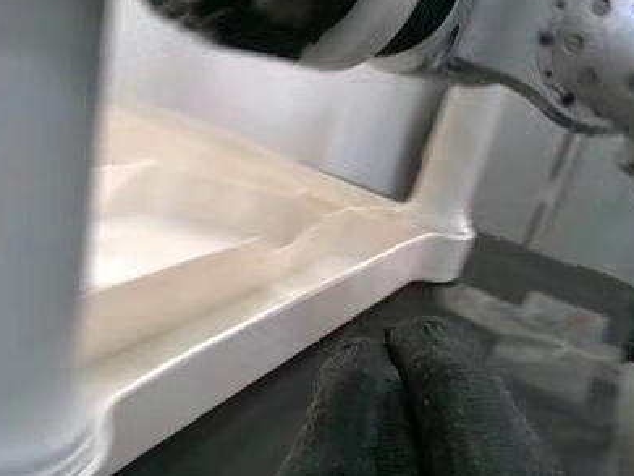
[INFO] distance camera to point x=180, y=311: 12.0 inches
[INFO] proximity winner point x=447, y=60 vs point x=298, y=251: Point x=447, y=60
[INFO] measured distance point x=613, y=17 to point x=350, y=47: 3.1 inches
